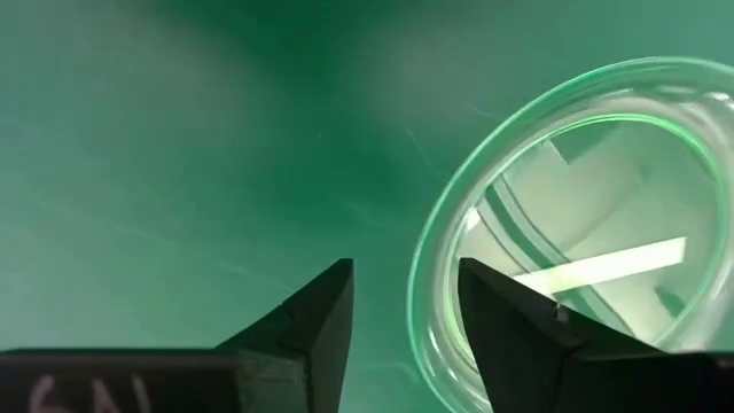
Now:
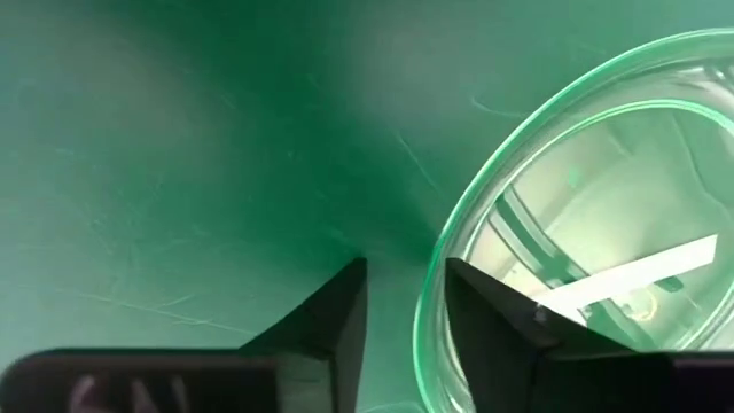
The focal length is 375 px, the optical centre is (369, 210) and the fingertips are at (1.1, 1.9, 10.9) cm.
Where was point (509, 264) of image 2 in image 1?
[490, 246]
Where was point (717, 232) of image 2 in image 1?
[686, 234]
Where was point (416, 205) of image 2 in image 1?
[418, 188]
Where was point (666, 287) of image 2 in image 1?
[642, 279]
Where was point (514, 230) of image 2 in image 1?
[497, 214]
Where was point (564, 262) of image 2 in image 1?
[545, 248]
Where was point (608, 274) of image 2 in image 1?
[586, 263]
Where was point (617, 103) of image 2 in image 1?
[592, 113]
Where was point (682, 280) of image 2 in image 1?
[657, 274]
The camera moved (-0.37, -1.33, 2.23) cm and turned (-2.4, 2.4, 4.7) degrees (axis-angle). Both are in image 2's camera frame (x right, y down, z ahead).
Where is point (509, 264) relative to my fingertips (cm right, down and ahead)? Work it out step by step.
Same point in image 1: (490, 246)
Lens distortion: small
Corrected for the turn = (490, 246) rotated by (2.4, -2.4, -4.7) degrees = (474, 221)
Parallax in y = 221 − 264 = -43 px
Pixels from centre = 221 − 210 = 11 px
Depth = (focal length × move down − pixels from centre × move ahead) / parallax = (375 × (-1.33) − 11 × 2.23) / (-43) = (-498.75 − 24.53) / (-43) = -523.28 / (-43) = 12.2 cm
Right of the camera = (x − centre x) × depth / focal length = (509 − 369) × 12.2 / 375 = 4.6 cm
Down from the camera = (y − centre y) × depth / focal length = (264 − 210) × 12.2 / 375 = 1.8 cm
Offset = (right, down, depth) − fingertips = (4.6, 1.8, 12.2) − (1.1, 1.9, 10.9) = (3.5, -0.1, 1.3) cm
Between the fingers? maybe
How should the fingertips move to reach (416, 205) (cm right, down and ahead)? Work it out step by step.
Same point in image 1: (418, 188)
Lens distortion: small
Corrected for the turn = (418, 188) rotated by (2.4, -2.4, -4.7) degrees = (400, 169)
Parallax in y = 169 − 205 = -36 px
Pixels from centre = 169 − 210 = -41 px
Depth = (focal length × move down − pixels from centre × move ahead) / parallax = (375 × (-1.33) − (-41) × 2.23) / (-36) = (-498.75 − (-91.43)) / (-36) = -407.32 / (-36) = 11.3 cm
Right of the camera = (x − centre x) × depth / focal length = (416 − 369) × 11.3 / 375 = 1.4 cm
Down from the camera = (y − centre y) × depth / focal length = (205 − 210) × 11.3 / 375 = -0.2 cm
Offset = (right, down, depth) − fingertips = (1.4, -0.2, 11.3) − (1.1, 1.9, 10.9) = (0.3, -2.1, 0.4) cm
Between the fingers? maybe
